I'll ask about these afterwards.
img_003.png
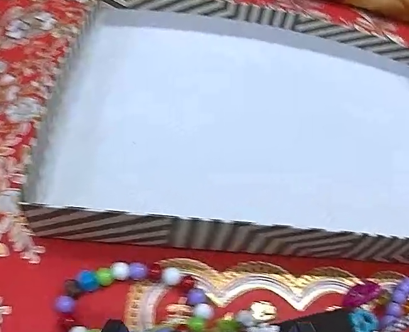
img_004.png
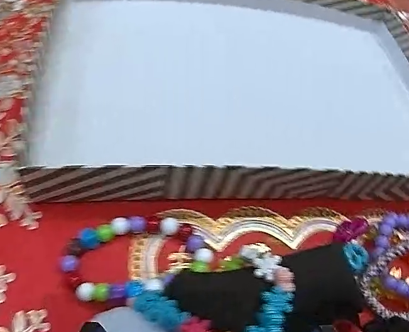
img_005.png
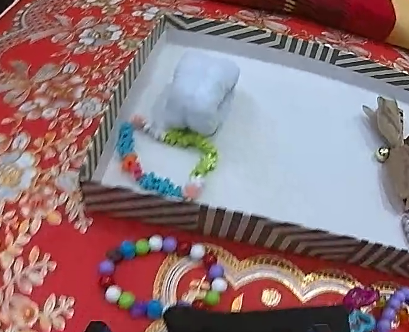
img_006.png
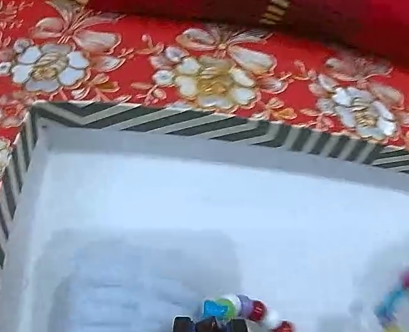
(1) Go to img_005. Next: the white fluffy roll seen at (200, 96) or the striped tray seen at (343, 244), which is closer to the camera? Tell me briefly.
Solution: Going with the striped tray.
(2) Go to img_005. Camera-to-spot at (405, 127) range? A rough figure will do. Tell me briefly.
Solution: Estimated at 14in.
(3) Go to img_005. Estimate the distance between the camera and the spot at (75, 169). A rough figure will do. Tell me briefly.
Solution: Around 11in.
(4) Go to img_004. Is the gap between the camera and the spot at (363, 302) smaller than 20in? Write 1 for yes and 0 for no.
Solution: 1
